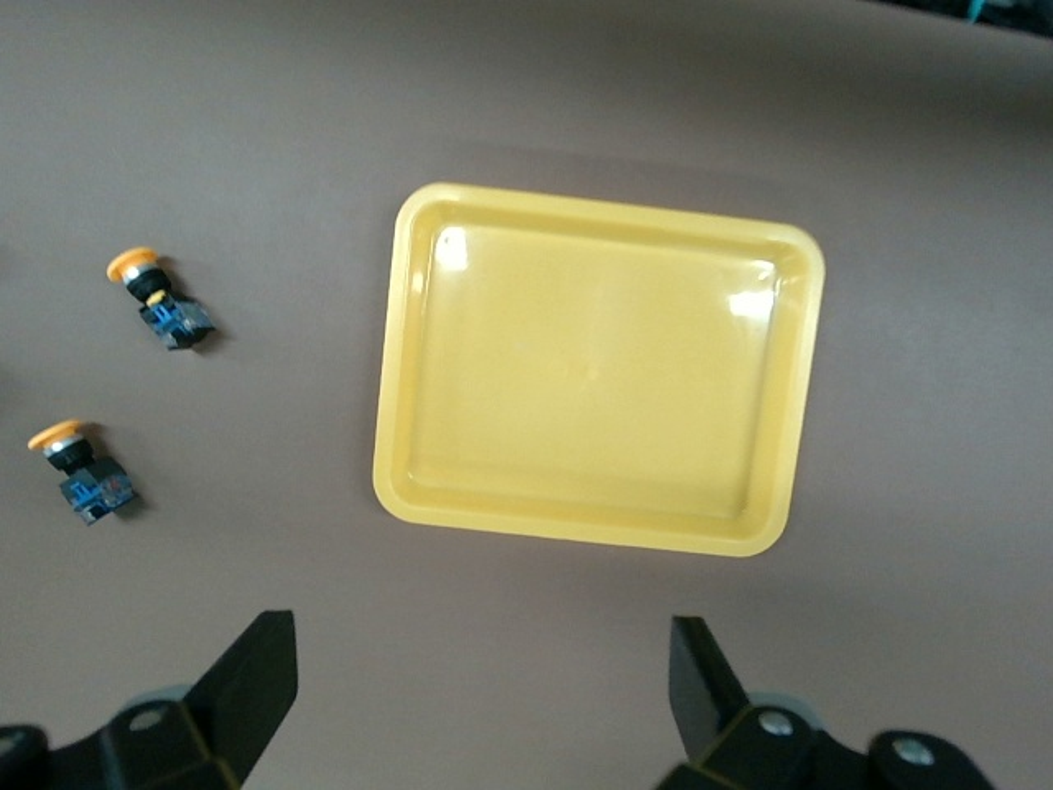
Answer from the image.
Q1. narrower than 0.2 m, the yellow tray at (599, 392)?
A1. no

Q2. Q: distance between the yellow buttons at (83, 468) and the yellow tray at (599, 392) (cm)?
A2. About 42.0 cm, straight-line.

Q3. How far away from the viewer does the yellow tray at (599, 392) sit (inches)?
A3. Around 20.7 in.

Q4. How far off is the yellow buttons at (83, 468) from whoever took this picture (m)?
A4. It's 0.505 m away.

